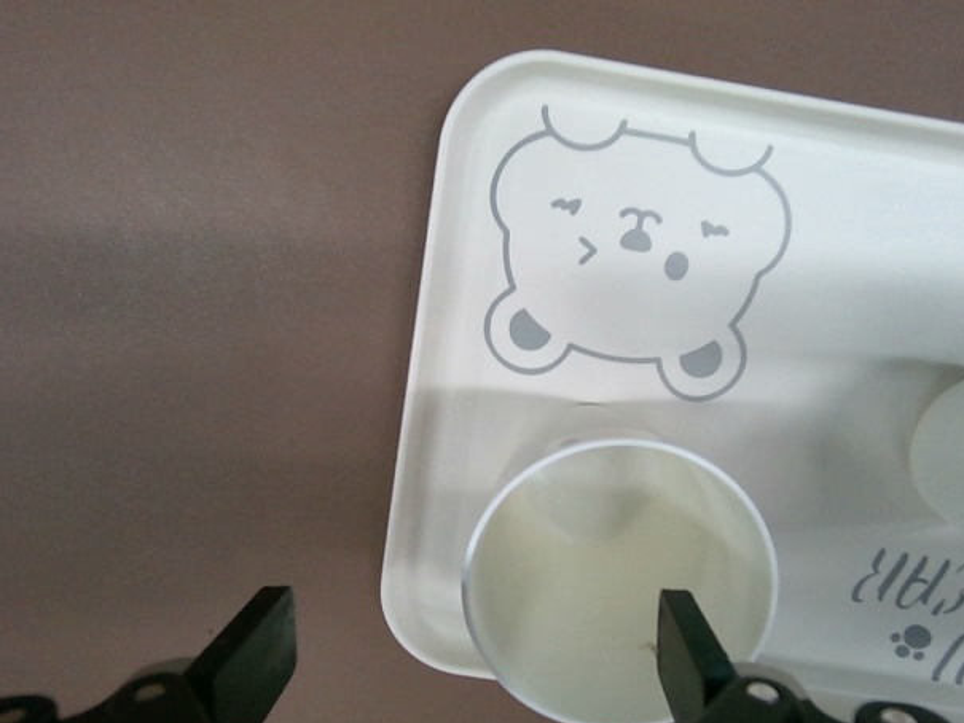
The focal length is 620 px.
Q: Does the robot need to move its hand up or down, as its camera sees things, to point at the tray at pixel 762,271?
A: up
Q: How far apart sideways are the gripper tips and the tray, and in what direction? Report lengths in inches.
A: right by 3.9 inches
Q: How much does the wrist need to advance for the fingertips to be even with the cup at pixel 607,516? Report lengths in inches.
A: 2.8 inches
